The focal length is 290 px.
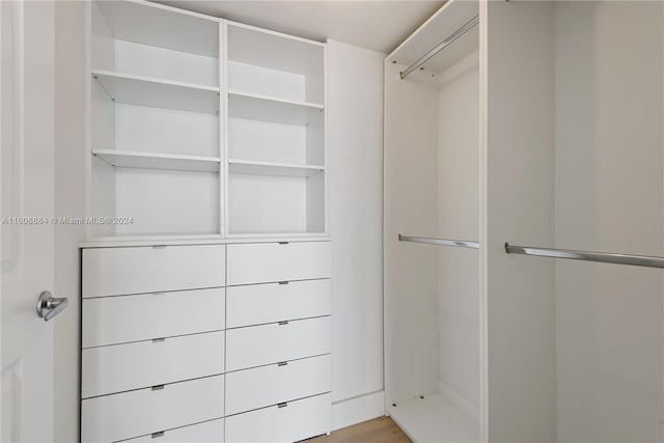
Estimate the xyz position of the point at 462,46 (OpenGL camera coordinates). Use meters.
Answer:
(0.79, 1.07, -1.74)

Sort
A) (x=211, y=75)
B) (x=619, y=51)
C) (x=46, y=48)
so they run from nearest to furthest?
1. (x=46, y=48)
2. (x=619, y=51)
3. (x=211, y=75)

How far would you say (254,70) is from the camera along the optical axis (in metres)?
1.90

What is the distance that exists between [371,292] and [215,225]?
1099mm

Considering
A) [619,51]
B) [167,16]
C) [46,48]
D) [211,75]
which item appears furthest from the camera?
[211,75]

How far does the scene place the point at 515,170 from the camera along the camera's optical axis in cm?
133

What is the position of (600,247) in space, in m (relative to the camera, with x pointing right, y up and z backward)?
(1.20, -0.12, -1.28)

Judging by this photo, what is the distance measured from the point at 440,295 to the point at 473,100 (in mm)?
1322

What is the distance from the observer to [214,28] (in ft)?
5.09

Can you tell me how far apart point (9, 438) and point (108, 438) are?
865mm

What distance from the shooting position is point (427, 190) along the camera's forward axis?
79.5 inches

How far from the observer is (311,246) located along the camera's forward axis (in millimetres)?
1673

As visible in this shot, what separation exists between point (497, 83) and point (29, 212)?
1693 mm

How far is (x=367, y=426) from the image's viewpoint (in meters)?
1.76

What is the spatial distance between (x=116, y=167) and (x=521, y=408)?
7.93ft

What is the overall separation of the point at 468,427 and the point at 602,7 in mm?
2235

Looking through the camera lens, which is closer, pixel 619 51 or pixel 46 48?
pixel 46 48

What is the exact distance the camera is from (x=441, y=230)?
2043 millimetres

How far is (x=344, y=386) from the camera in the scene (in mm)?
1785

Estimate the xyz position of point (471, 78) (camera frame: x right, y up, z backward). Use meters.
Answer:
(0.89, 0.91, -1.82)

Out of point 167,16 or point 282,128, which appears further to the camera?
point 282,128

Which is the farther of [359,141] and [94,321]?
[359,141]

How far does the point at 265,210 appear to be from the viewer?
6.36 ft
